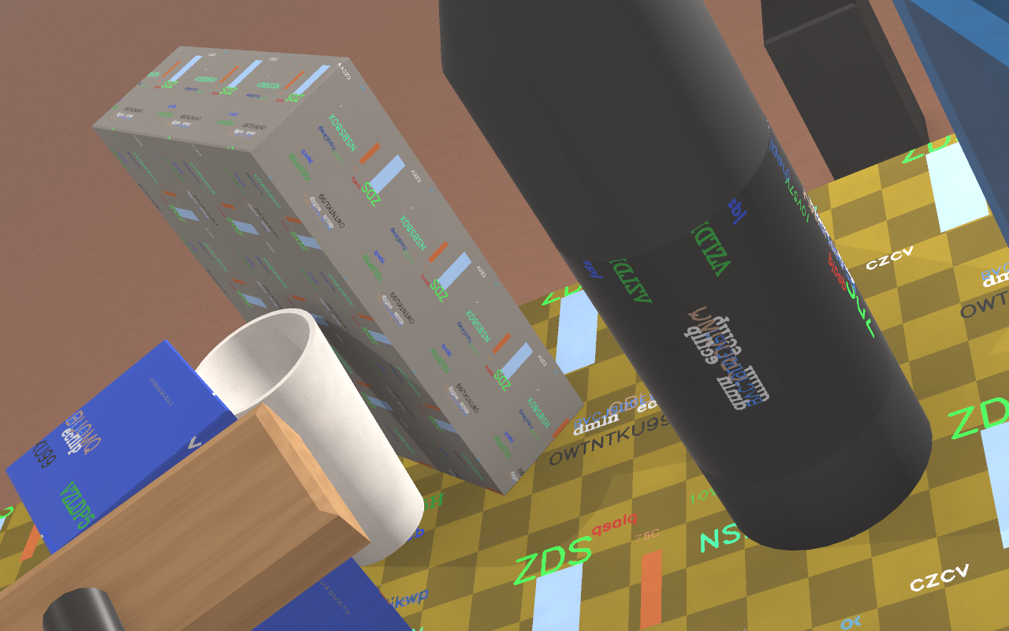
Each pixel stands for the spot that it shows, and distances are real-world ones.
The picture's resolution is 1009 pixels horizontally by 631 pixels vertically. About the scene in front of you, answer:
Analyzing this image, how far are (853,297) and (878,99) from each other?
64.30 inches

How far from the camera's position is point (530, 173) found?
0.598 m

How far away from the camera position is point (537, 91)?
569 mm

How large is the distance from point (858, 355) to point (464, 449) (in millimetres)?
213

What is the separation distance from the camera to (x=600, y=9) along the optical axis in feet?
1.837

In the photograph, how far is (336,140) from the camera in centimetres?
72.7

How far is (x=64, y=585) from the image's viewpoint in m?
0.299

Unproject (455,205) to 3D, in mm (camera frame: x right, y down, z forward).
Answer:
(-80, -179, 2884)

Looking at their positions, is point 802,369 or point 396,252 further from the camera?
point 396,252

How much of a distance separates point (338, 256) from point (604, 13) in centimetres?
21.5

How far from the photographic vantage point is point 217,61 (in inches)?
31.43

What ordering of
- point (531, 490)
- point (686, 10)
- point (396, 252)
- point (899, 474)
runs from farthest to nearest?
point (531, 490) > point (396, 252) > point (899, 474) > point (686, 10)

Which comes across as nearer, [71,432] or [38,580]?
[38,580]

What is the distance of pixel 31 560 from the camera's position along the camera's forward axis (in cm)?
98.7

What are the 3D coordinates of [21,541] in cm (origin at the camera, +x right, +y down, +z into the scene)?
(-27.4, 12.8, 100.9)

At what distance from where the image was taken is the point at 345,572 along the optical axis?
0.585m

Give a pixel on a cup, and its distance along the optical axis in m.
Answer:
[319,420], 0.774 m

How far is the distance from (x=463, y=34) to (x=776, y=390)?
6.84 inches
